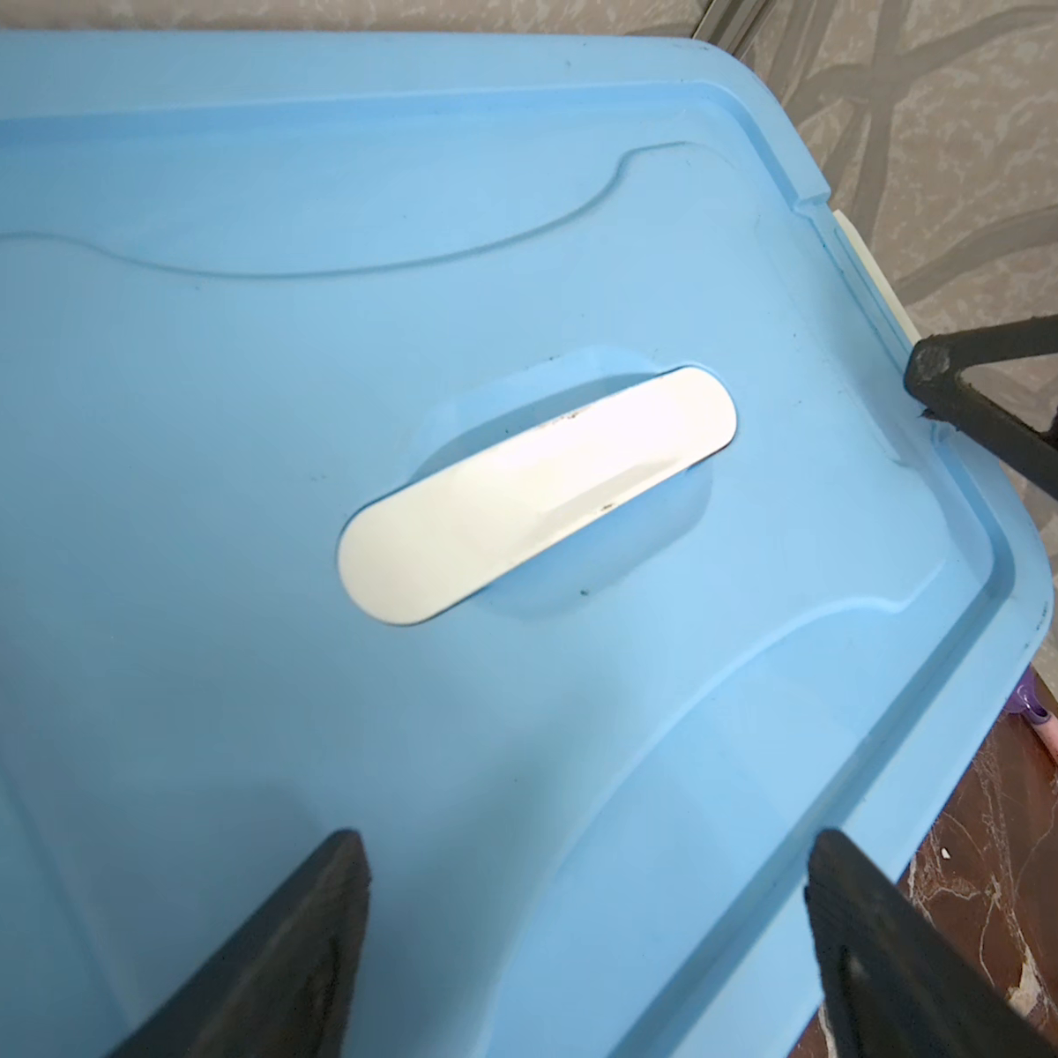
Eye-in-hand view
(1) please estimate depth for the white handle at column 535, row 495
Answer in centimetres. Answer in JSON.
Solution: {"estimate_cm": 13.3}
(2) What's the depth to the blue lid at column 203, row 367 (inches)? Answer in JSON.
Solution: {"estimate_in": 4.4}
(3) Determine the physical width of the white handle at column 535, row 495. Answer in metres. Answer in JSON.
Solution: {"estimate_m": 0.025}
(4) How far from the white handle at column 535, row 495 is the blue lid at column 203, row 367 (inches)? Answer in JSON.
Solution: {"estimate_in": 2.7}
